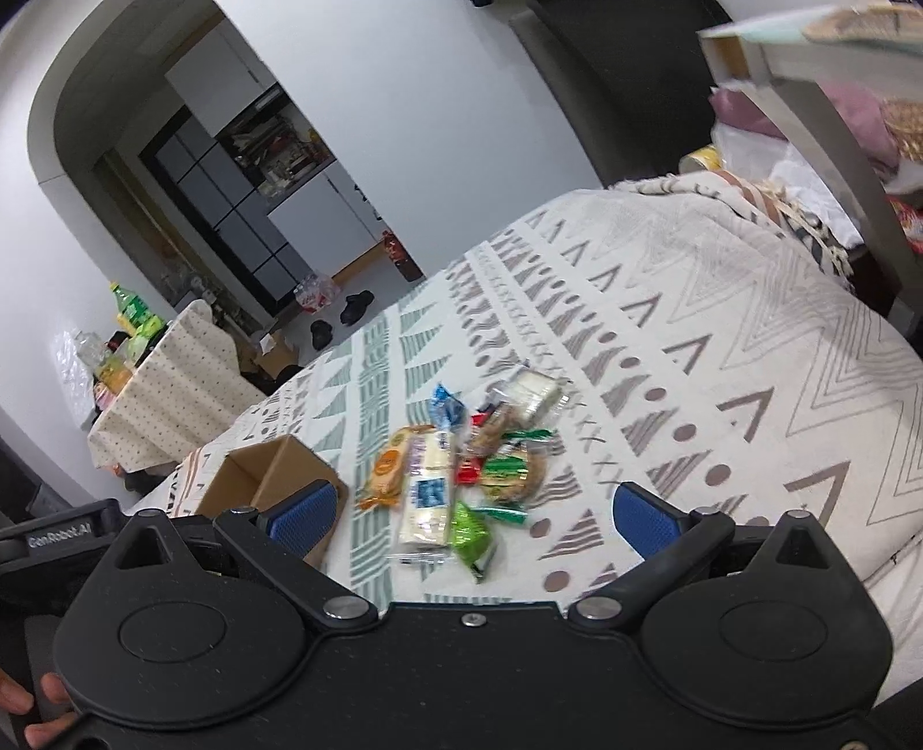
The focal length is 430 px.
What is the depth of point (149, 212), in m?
2.56
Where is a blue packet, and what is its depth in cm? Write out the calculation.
Position in the image: (447, 412)
Opposite edges: (431, 398), (460, 425)
Size in the image = sqrt((460 - 431)^2 + (425 - 398)^2) = 40 px
Actual size ≈ 4.2 cm
Distance = focal length * actual size / size in the image = 430 * 4.2 / 40 = 45.1 cm
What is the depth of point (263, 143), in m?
2.56
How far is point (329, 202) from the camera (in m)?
2.54
